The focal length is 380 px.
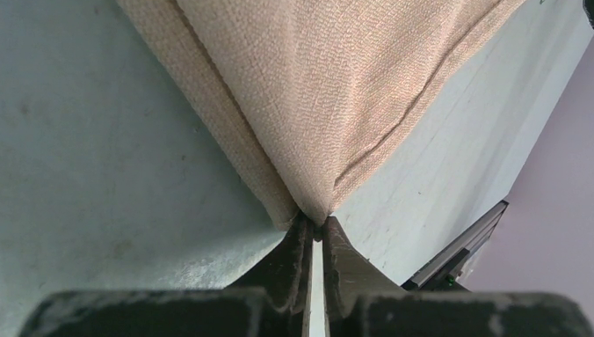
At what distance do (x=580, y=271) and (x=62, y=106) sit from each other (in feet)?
2.498

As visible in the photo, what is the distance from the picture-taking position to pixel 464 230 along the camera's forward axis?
459mm

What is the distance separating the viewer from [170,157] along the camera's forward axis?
9.2 centimetres

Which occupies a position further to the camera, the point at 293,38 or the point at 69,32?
the point at 293,38

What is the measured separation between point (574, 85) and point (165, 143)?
680mm

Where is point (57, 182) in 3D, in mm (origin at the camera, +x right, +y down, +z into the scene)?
(-47, 3, 77)

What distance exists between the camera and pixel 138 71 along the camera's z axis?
0.251ft

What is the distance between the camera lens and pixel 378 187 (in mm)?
195

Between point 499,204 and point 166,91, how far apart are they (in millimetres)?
659

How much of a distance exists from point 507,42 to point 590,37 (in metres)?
0.379

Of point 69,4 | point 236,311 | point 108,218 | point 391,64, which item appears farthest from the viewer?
point 391,64

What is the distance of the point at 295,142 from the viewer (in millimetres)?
105

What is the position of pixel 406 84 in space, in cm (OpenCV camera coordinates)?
(4.3, -3.3, 14.5)

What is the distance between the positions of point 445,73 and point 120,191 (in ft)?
0.455

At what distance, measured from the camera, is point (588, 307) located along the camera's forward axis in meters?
0.592

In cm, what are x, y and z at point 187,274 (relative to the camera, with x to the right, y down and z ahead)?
(-3.3, 3.3, 11.7)

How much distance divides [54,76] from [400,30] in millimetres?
102

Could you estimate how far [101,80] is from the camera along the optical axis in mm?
73

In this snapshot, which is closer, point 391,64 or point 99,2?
point 99,2

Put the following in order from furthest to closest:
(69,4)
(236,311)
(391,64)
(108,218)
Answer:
1. (391,64)
2. (108,218)
3. (69,4)
4. (236,311)

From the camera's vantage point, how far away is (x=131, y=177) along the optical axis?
88 millimetres

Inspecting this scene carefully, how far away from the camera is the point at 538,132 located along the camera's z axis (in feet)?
1.809

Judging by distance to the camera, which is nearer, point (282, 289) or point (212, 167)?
point (282, 289)
